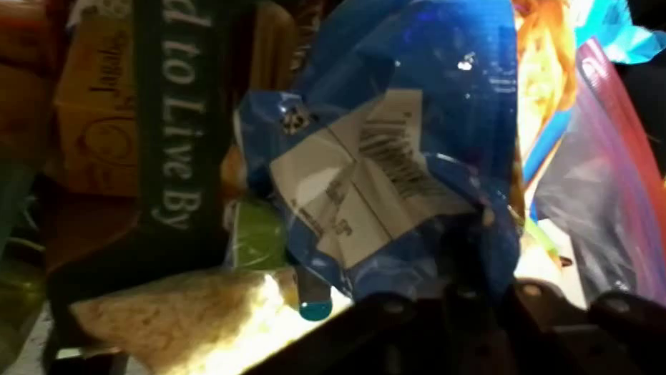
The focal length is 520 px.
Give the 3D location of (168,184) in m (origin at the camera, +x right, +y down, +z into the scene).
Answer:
(-0.084, -0.001, 0.276)

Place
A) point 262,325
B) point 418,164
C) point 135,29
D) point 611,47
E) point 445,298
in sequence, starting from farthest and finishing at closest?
point 611,47
point 262,325
point 135,29
point 418,164
point 445,298

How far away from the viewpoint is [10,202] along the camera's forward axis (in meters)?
0.388

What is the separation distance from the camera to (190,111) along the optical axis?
0.257 meters

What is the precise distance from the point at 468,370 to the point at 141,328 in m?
0.219

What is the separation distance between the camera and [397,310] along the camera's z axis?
4.60 inches

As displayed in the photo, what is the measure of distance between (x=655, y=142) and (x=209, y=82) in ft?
1.395

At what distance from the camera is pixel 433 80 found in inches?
5.80

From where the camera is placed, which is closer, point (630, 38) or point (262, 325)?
point (262, 325)

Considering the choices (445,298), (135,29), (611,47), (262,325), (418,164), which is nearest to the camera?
(445,298)

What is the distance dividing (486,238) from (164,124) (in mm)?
174

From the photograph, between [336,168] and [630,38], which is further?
[630,38]

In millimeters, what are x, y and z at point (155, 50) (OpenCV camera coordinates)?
(-77, -60, 239)

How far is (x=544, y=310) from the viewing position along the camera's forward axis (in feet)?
0.380

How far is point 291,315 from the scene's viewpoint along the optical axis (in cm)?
27.0

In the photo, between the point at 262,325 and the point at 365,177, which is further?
the point at 262,325

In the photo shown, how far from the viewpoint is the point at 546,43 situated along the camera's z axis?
16.0cm

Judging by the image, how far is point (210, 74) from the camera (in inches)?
9.76

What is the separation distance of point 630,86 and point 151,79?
483 millimetres

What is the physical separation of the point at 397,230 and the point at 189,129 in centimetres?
14.2

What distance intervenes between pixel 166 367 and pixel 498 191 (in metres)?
0.196

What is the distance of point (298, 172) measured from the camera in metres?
0.169

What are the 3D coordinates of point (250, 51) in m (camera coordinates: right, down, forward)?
(-0.037, -0.062, 0.245)
